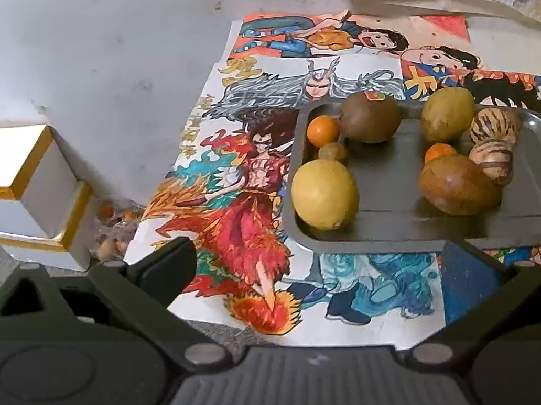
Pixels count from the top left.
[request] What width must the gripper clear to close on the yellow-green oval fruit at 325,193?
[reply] 53 mm
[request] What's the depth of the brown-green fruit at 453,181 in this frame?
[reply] 316 mm
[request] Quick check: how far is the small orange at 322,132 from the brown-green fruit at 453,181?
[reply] 140 mm
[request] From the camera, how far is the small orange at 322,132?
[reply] 390 mm
